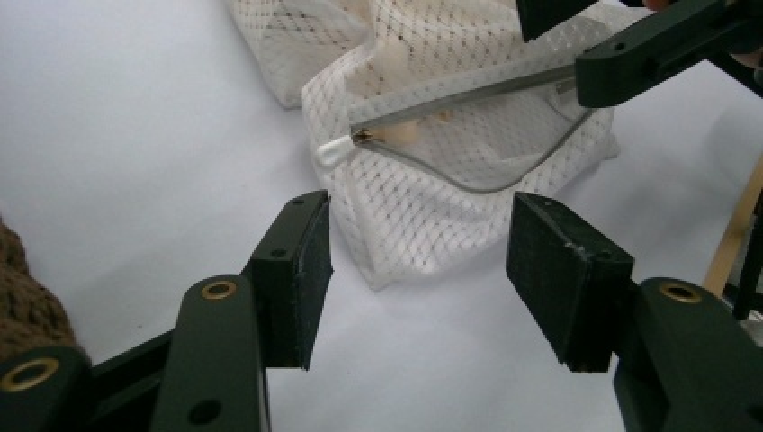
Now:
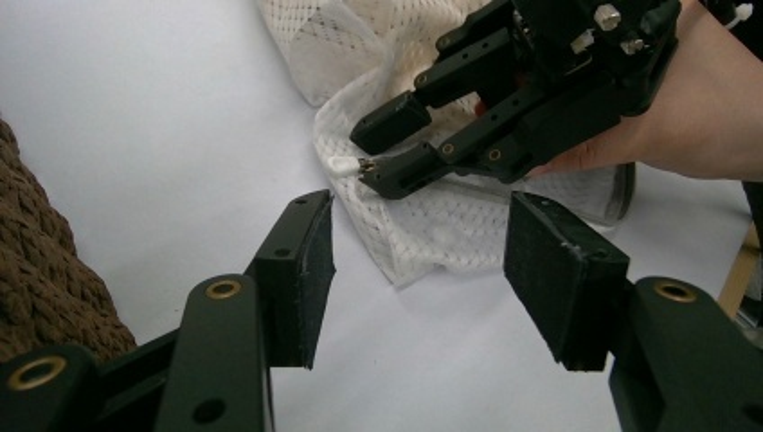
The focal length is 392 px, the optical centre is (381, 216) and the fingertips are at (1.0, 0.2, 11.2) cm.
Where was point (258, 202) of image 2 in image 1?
[227, 210]
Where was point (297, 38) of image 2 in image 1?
[267, 36]
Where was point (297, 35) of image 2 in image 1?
[266, 32]
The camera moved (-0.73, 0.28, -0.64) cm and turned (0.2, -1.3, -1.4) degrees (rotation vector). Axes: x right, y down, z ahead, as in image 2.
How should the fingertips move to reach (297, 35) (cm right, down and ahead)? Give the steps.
In image 1: (266, 32)
Lens distortion: small
Corrected for the turn = (266, 32) rotated by (-0.2, 1.3, 1.4) degrees = (280, 32)
Shift in x = 280 - 297 = -17 px
Pixels from centre = 280 - 381 = -101 px
Depth = (focal length × move right - pixels from centre × move ahead) / shift = (392 × (-0.73) - (-101) × (-0.64)) / (-17) = (-286.16 - 64.64) / (-17) = -350.8 / (-17) = 20.6 cm
Right of the camera = (x - centre x) × depth / focal length = (297 - 381) × 20.6 / 392 = -4.4 cm
Down from the camera = (y - centre y) × depth / focal length = (35 - 216) × 20.6 / 392 = -9.5 cm
Offset = (right, down, depth) - fingertips = (-4.4, -9.5, 20.6) - (1.0, 0.2, 11.2) = (-5.4, -9.7, 9.4) cm
If I closed now, would that point be between the fingertips? no
